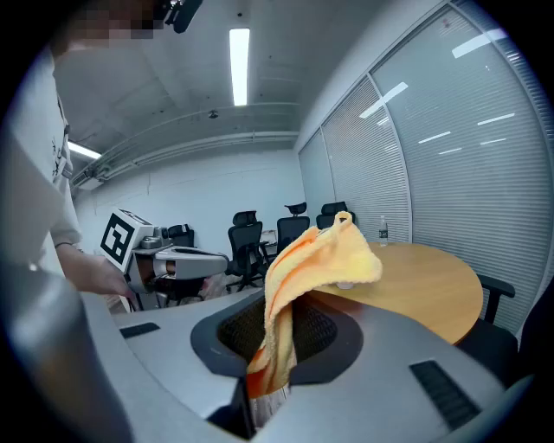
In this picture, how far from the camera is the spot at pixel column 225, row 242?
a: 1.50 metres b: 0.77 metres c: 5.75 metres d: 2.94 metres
d
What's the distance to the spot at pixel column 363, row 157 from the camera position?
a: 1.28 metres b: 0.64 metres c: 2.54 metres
a
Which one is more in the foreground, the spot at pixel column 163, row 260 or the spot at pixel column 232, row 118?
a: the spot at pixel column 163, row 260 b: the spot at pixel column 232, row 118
a
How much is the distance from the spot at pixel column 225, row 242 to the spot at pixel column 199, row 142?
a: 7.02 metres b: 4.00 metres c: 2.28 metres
c
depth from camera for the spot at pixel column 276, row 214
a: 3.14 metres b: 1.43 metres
a
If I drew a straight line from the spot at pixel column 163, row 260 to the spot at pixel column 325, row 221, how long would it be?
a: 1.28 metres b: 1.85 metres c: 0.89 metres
b
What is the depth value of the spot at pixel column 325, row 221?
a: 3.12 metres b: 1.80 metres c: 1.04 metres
b
